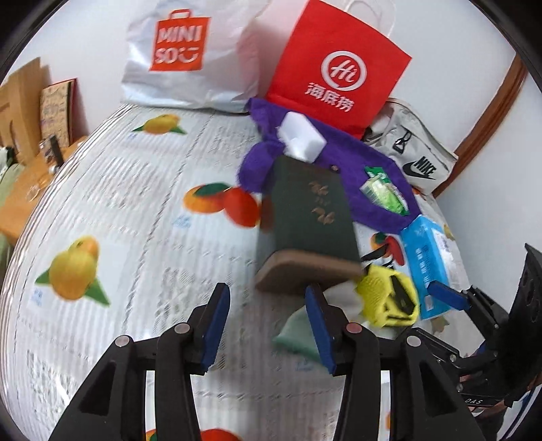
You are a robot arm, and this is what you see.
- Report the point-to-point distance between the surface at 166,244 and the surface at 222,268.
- around 5.6 cm
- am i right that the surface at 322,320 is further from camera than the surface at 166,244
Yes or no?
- no
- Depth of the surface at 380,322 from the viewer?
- around 14.9 cm
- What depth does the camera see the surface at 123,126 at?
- around 23.1 cm
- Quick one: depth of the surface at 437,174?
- around 42.8 cm
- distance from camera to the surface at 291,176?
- around 18.1 cm
